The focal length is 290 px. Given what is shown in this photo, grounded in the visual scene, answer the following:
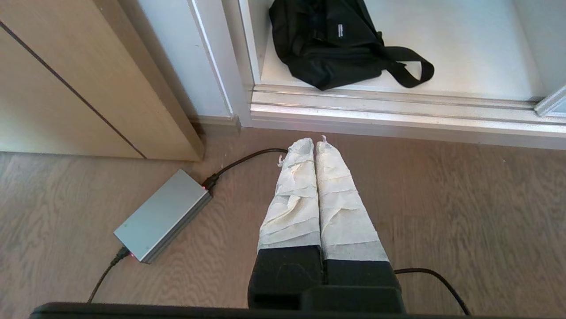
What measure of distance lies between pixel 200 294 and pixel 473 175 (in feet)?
2.489

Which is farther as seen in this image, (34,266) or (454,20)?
(454,20)

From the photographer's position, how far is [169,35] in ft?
1.744

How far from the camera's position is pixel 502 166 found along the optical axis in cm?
77.1

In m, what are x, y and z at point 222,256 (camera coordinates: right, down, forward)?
(-0.150, 0.225, 0.695)

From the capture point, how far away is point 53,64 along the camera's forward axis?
452 millimetres

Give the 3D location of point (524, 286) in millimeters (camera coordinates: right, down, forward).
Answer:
(547, 279, 649)

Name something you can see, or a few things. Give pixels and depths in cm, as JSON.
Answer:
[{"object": "grey power brick", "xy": [162, 215], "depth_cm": 68.5}]

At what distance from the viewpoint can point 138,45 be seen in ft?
1.459

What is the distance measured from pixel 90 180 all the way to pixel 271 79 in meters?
0.580

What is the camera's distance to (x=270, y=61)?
2.792 feet

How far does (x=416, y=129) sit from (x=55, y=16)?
30.81 inches

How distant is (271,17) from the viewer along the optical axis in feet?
2.686

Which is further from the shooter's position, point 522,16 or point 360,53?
point 522,16

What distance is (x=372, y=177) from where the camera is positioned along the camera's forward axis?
2.529 ft

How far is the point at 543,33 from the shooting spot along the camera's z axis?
802 millimetres

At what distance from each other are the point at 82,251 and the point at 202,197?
1.111 feet

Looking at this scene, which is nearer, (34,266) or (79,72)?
(79,72)
